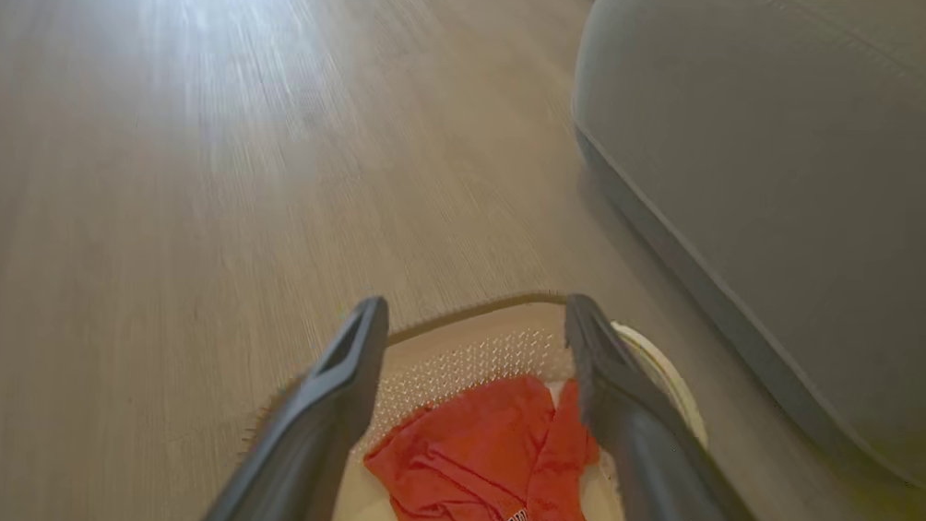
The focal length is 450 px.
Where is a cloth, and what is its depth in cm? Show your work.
Pixel: (478, 464)
Edges: (390, 495), (577, 486)
Span in pixels = √((577 - 390)² + (495 - 486)²) = 187 px
Physical span ≈ 16.8 cm
Depth = focal length × physical span / span in pixels = 450 × 16.8 / 187 = 40.4 cm
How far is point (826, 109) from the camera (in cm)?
31.1
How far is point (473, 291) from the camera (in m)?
0.56
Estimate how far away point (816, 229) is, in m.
0.34
